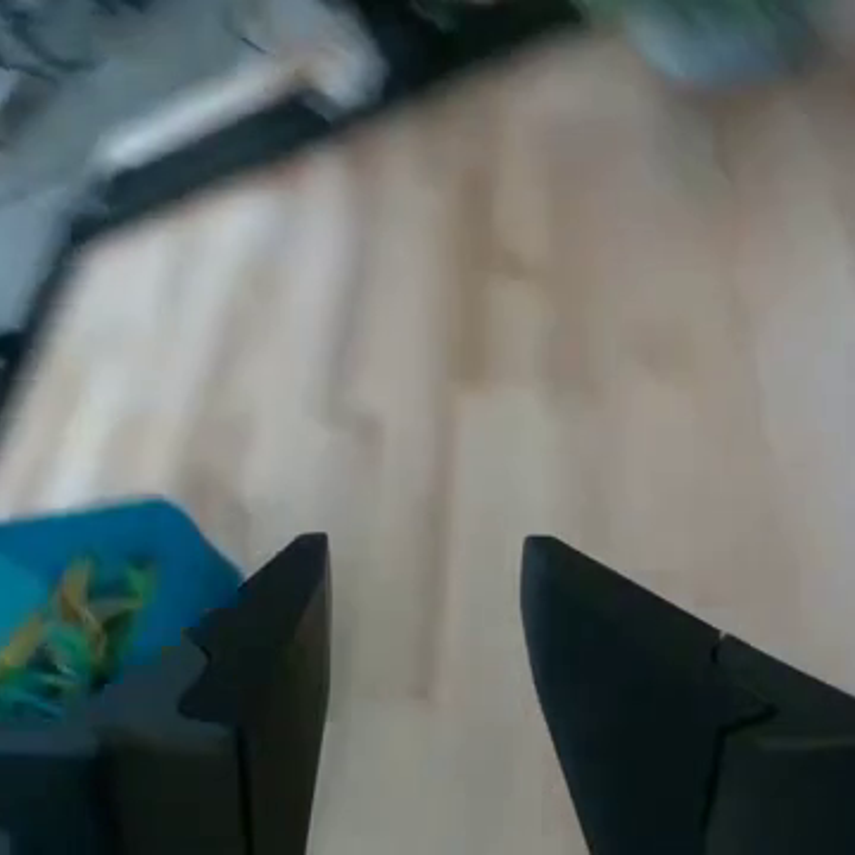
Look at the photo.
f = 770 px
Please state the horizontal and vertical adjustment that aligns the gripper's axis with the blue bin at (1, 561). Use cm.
You'd move 22.1 cm to the left and 16.9 cm down.

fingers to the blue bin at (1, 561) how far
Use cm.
It's 40.9 cm.

